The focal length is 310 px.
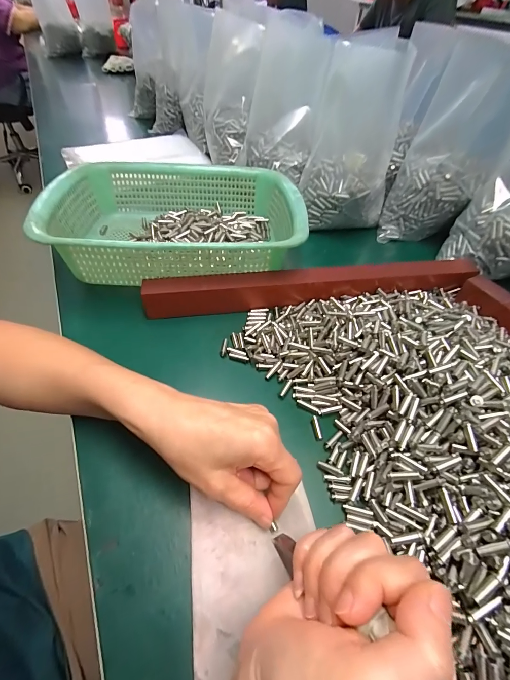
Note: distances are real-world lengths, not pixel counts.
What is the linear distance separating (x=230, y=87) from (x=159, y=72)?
0.246 metres

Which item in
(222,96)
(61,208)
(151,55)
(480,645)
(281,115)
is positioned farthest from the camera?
(151,55)

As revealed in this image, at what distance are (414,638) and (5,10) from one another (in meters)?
2.538

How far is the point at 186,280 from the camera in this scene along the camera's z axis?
34.6 centimetres

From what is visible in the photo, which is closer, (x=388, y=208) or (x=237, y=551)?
(x=237, y=551)

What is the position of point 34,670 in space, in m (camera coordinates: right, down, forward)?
(-0.185, 0.277, 0.260)

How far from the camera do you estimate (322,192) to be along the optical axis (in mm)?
448

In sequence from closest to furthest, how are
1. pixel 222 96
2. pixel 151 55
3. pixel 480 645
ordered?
pixel 480 645 → pixel 222 96 → pixel 151 55

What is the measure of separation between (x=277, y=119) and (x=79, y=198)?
12.31 inches

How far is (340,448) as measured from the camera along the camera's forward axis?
25.7 centimetres

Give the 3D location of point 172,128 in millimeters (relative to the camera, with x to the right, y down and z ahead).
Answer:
(-196, -502, 736)

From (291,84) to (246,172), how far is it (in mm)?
131

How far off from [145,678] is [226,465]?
12.0 centimetres

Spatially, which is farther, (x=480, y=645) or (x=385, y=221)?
(x=385, y=221)

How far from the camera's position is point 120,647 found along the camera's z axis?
0.591ft

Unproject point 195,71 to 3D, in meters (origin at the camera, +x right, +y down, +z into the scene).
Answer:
(-0.120, -0.544, 0.628)

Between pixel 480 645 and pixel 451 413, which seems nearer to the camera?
pixel 480 645

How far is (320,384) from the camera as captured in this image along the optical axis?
293 millimetres

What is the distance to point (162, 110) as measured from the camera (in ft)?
2.330

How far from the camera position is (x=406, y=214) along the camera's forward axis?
1.506ft

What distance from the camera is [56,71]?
1.329 m

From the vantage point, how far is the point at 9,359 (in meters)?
0.247

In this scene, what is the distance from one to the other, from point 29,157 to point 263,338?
8.618 ft
